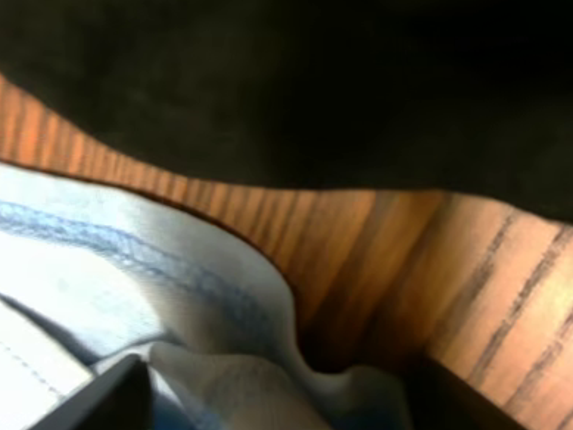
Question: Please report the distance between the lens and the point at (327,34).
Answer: around 0.077 meters

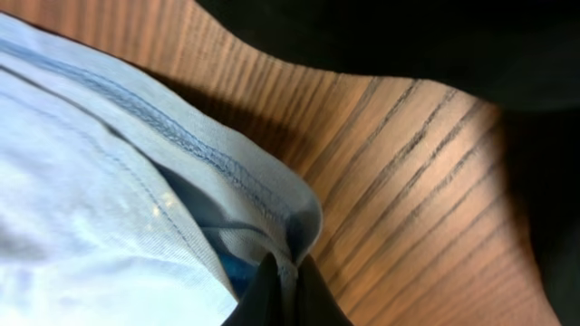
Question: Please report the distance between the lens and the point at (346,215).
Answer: around 0.115 meters

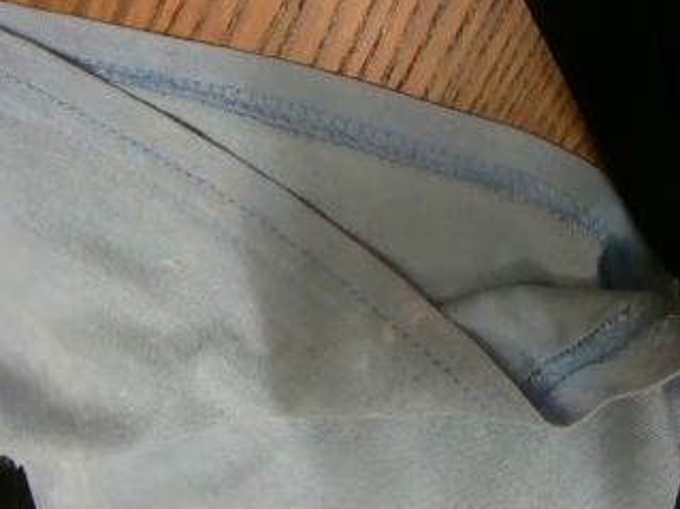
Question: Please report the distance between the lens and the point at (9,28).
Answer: around 0.159 meters

